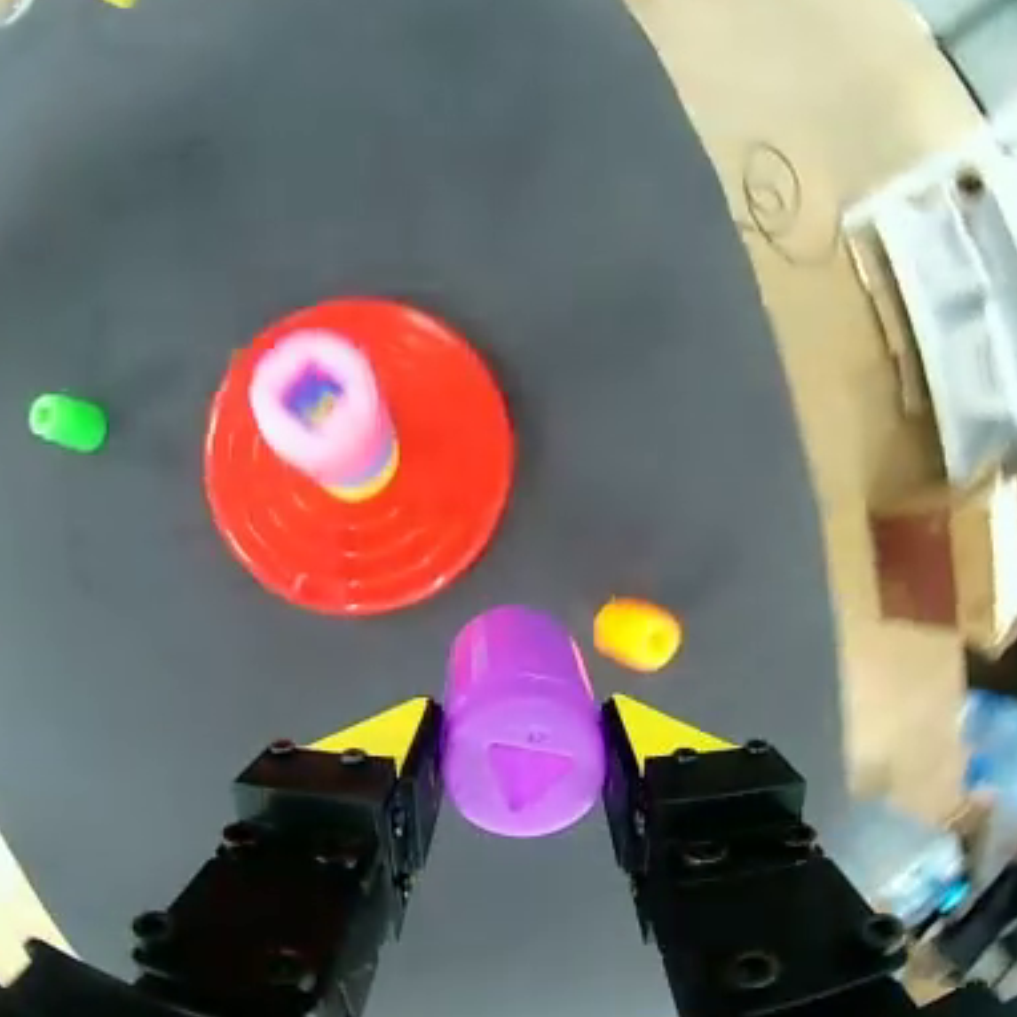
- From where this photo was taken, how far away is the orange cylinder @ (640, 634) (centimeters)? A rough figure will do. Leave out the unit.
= 29
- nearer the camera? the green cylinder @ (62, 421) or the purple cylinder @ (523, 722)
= purple cylinder
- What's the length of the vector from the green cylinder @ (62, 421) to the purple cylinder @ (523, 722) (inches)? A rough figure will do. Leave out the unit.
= 12
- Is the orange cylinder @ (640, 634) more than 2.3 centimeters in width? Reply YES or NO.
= YES
